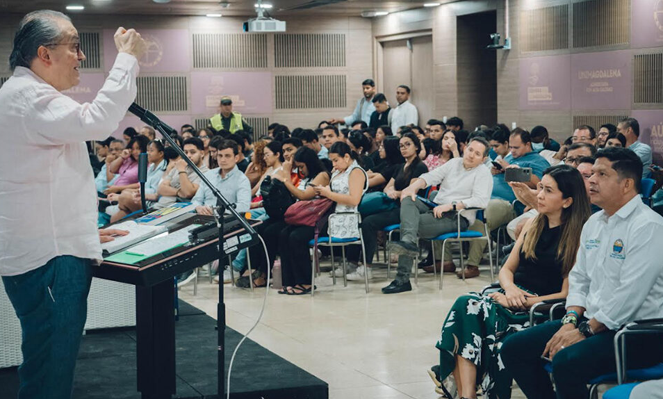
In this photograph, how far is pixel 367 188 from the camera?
803cm

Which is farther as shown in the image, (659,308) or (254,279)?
(254,279)

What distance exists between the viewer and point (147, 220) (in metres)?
4.13

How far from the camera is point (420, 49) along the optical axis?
15.0m

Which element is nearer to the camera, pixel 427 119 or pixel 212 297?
pixel 212 297

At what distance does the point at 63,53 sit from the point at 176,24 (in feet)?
42.3

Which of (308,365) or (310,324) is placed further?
(310,324)

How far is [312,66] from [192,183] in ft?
26.6

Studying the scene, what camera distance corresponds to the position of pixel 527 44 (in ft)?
39.7

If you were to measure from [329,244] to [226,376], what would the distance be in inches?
131

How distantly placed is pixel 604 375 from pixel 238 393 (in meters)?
1.56

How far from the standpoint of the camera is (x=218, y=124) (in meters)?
14.7

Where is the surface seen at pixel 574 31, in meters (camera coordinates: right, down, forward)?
(3.09, -2.14, 11.36)

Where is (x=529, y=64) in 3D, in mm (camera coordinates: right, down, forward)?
(2695, -1836, 12113)

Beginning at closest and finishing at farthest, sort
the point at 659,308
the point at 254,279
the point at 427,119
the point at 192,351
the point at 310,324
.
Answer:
the point at 659,308 → the point at 192,351 → the point at 310,324 → the point at 254,279 → the point at 427,119

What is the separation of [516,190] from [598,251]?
1.76 metres

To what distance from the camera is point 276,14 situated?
1530 cm

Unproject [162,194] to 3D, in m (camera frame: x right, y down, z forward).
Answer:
(-1.64, -0.05, 8.66)

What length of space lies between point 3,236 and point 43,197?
0.18 meters

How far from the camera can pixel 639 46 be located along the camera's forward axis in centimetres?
1038

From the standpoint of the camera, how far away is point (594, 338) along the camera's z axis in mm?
3563

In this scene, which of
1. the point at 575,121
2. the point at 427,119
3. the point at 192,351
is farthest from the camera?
the point at 427,119

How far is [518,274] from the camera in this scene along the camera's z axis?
4442 millimetres
